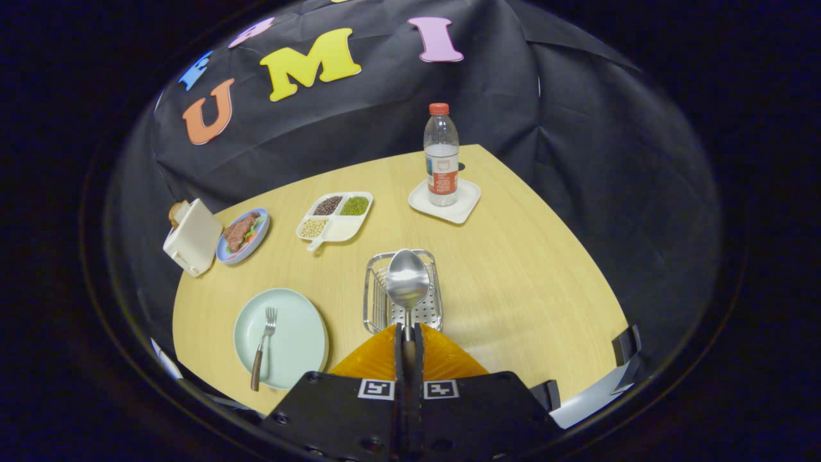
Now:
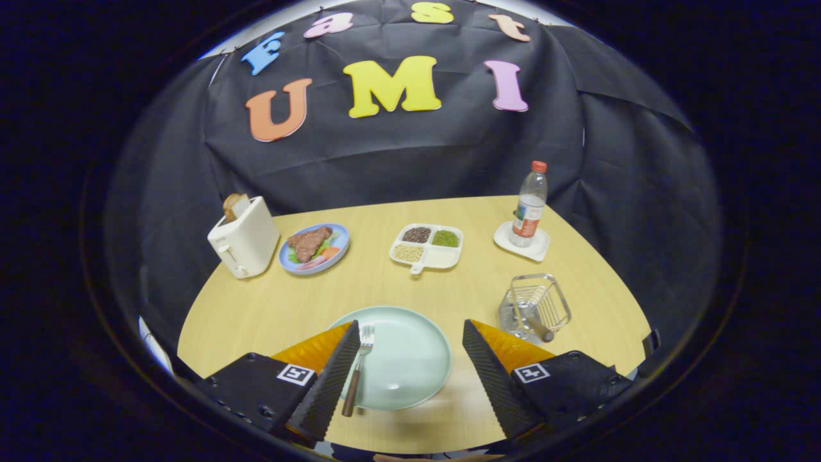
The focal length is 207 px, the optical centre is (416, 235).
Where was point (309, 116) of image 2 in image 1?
[235, 111]
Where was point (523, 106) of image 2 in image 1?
[457, 56]
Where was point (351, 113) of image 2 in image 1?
[272, 97]
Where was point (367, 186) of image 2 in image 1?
[299, 162]
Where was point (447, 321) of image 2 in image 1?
[336, 297]
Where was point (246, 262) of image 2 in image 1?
[194, 261]
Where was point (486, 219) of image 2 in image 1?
[411, 177]
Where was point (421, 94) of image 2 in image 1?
[338, 63]
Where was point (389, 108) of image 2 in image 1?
[307, 83]
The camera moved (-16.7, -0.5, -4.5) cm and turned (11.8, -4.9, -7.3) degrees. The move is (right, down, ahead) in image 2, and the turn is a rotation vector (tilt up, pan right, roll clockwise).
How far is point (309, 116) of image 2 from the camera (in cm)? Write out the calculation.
Same point in image 1: (235, 111)
Lens distortion: too large to triangulate
Depth ~ 59.0 cm
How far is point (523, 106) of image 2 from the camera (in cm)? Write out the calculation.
Same point in image 1: (457, 56)
Lens distortion: too large to triangulate
Depth ~ 61.5 cm
